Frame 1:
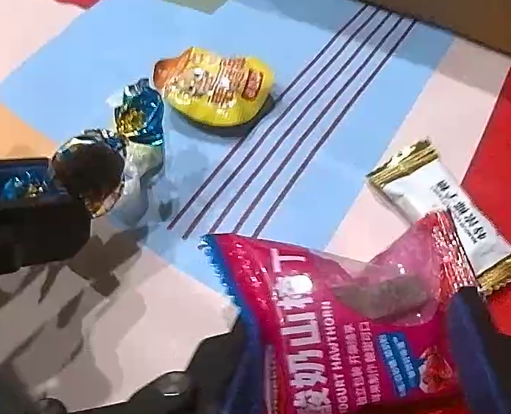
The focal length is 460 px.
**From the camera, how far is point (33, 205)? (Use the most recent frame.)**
Roughly 110 mm.

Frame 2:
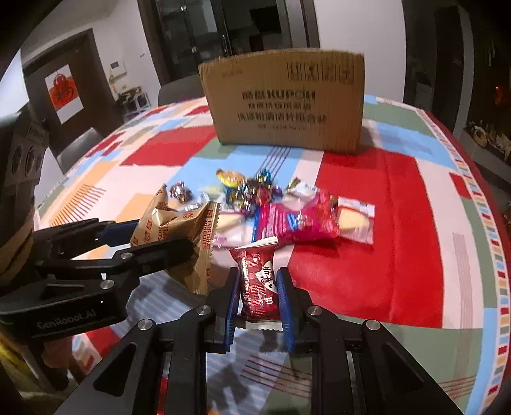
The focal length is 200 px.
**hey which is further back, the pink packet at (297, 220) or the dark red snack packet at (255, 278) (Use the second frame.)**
The pink packet.

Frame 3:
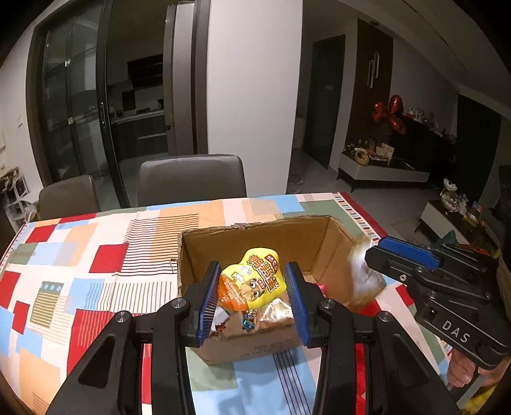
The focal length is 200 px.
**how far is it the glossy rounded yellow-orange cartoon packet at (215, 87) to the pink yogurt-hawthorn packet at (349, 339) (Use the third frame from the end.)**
Roughly 102 mm.

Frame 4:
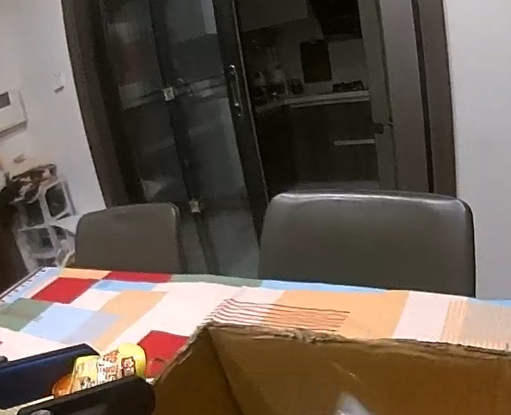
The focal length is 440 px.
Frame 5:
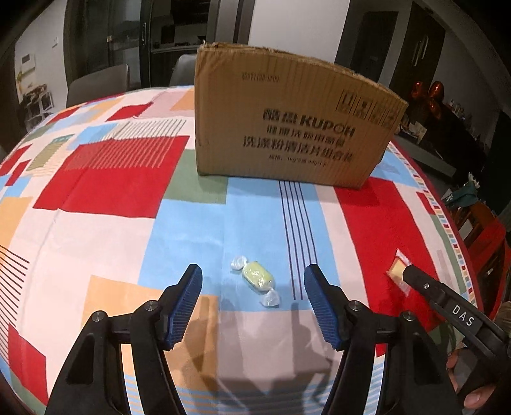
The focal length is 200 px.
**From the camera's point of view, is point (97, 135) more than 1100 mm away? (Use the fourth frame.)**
Yes.

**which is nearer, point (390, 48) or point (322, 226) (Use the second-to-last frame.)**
Point (322, 226).

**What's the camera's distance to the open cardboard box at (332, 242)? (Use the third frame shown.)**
Roughly 300 mm.

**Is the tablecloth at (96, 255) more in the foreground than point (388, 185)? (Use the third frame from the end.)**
Yes.

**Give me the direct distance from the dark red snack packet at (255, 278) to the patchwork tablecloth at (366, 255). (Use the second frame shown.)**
Roughly 107 mm.

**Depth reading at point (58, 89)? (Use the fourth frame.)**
Roughly 1971 mm.

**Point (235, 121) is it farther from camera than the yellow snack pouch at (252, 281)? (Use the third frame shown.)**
Yes.

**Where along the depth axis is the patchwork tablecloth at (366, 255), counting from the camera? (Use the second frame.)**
Roughly 155 mm.

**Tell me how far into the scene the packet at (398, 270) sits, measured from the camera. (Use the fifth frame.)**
Roughly 172 mm.

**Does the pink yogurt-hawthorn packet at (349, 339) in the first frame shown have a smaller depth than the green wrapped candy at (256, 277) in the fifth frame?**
Yes.

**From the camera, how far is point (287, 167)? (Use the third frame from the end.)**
Roughly 1445 mm.

